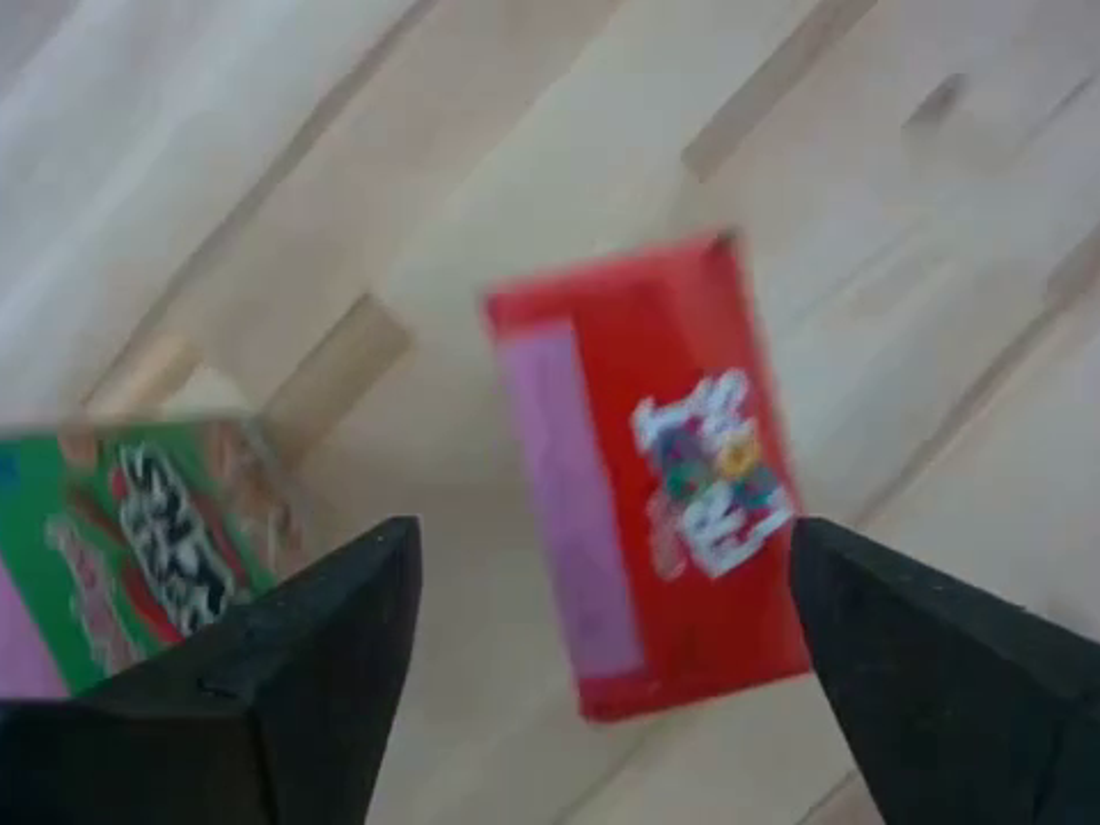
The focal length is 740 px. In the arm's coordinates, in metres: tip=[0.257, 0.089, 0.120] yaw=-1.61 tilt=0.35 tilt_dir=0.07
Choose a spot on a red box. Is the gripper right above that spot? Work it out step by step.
Red box: at (661, 468)
Going straight down, the gripper lands at: (606, 538)
Offset right in the picture ~ 0.009 m
Offset up in the picture ~ 0.011 m
Picture right, in the arm's axes = (cos(yaw), sin(yaw)) = (cos(-1.61), sin(-1.61)) = (-0.039, -0.999)
Picture up, in the arm's axes = (-sin(yaw), cos(yaw)) = (0.999, -0.039)
Move = offset right * picture right + offset up * picture up = 0.009 * (-0.039, -0.999) + 0.011 * (0.999, -0.039) = (0.011, -0.009) m
New position = tip + move = (0.257, 0.089) + (0.011, -0.009) = (0.268, 0.080) m
Distance to move = sqrt(0.011**2 + (-0.009)**2) = 0.014 m
Lined up (within 0.02 m)? 0.014 < 0.02, so yes
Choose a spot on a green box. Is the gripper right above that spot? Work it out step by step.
Green box: at (53, 562)
Going straight down, the gripper lands at: (606, 538)
Offset right in the picture ~ -0.102 m
Offset up in the picture ~ -0.007 m
Picture right, in the arm's axes = (cos(yaw), sin(yaw)) = (cos(-1.61), sin(-1.61)) = (-0.039, -0.999)
Picture up, in the arm's axes = (-sin(yaw), cos(yaw)) = (0.999, -0.039)
Move = offset right * picture right + offset up * picture up = -0.102 * (-0.039, -0.999) + (-0.007) * (0.999, -0.039) = (-0.003, 0.102) m
New position = tip + move = (0.257, 0.089) + (-0.003, 0.102) = (0.254, 0.191) m
Distance to move = sqrt((-0.003)**2 + 0.102**2) = 0.102 m
Lined up (within 0.02 m)? 0.102 >= 0.02, so no
